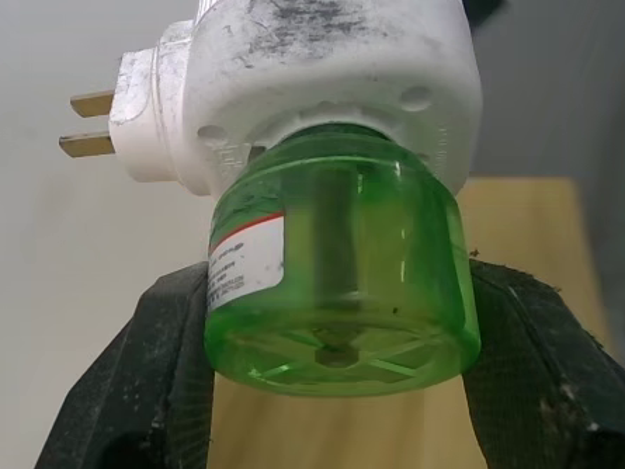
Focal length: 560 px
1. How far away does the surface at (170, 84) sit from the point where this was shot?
~9.9 centimeters
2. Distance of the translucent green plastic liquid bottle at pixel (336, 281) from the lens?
~6.9 centimeters
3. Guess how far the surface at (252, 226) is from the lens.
~7.5 centimeters
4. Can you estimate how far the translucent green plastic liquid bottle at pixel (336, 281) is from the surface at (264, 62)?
~3.6 centimeters
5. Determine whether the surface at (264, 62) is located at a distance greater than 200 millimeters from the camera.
No
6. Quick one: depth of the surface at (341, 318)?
~6.9 centimeters
